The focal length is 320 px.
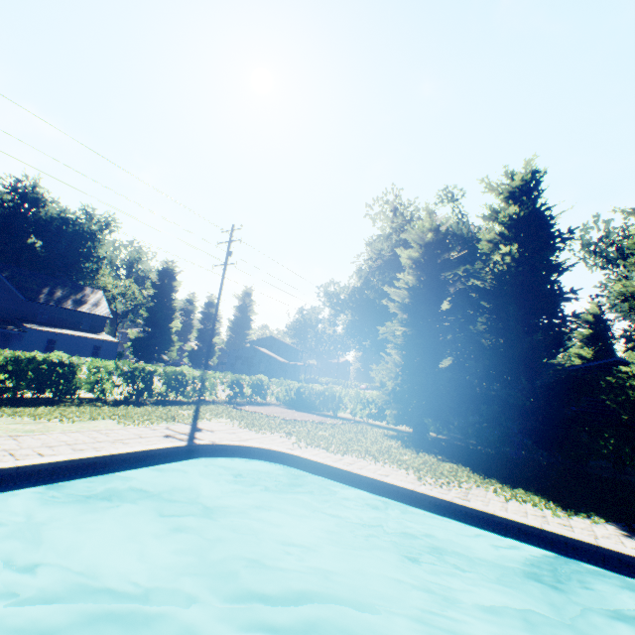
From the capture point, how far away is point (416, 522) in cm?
741

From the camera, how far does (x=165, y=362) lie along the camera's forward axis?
143 ft

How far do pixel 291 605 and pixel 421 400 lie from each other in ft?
35.0

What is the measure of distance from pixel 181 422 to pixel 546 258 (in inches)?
649

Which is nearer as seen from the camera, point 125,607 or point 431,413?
point 125,607

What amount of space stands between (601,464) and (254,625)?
17.5 m

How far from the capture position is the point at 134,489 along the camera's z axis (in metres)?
7.67

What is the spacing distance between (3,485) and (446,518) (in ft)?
28.8

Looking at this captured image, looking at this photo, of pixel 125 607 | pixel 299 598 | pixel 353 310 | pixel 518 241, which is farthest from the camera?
pixel 353 310

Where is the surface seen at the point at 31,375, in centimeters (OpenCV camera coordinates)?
(-1070, 217, 1187)

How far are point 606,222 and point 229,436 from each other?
28.3 metres

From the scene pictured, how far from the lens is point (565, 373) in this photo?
1481cm

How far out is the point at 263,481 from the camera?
31.2 feet

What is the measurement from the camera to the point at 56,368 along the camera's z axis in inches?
495

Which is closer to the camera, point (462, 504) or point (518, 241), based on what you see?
point (462, 504)

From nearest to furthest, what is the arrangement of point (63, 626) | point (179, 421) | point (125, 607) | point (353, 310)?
point (63, 626), point (125, 607), point (179, 421), point (353, 310)

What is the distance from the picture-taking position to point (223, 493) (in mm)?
9352

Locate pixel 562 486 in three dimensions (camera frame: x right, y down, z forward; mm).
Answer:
(7529, 5207, 9773)

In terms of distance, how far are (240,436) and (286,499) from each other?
8.96ft

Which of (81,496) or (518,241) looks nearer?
(81,496)

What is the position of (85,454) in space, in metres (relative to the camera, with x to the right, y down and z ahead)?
(-5.01, 2.97, 6.86)

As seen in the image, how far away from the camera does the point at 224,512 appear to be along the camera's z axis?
929 cm

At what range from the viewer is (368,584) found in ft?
25.0
